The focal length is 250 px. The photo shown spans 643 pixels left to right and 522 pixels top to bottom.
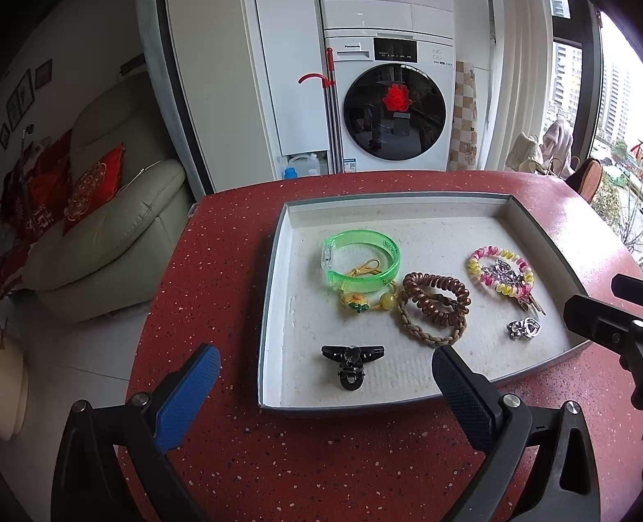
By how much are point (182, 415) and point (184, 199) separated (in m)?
1.060

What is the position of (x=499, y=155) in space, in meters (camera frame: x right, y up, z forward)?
(0.879, 0.540, 0.954)

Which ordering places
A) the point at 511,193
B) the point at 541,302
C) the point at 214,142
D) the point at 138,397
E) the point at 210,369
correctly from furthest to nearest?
1. the point at 214,142
2. the point at 511,193
3. the point at 541,302
4. the point at 210,369
5. the point at 138,397

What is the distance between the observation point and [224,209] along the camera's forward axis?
36.0cm

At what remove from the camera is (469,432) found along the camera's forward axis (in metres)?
0.063

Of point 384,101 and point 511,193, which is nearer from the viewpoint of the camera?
point 511,193

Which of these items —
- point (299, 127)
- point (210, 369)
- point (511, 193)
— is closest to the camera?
point (210, 369)

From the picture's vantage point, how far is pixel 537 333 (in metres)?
0.156

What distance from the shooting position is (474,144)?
3.642ft

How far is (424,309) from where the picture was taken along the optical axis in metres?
0.184

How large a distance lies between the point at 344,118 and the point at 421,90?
395 mm

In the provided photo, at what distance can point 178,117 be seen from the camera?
70.4 centimetres

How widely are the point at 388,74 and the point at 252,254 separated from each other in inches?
41.79

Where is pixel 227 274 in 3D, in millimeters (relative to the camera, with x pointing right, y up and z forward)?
(-101, -14, 259)

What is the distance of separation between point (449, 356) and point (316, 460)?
11.1 cm

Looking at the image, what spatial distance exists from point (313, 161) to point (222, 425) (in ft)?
3.981

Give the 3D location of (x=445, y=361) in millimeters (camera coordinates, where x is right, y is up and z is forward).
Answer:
(52, -42, 92)

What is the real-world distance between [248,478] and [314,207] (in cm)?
26.2

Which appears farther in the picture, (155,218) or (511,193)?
(155,218)

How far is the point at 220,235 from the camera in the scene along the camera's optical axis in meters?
0.311

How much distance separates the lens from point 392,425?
13.7 cm

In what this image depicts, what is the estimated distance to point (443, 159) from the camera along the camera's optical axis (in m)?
1.157

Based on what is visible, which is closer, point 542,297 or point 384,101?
point 542,297
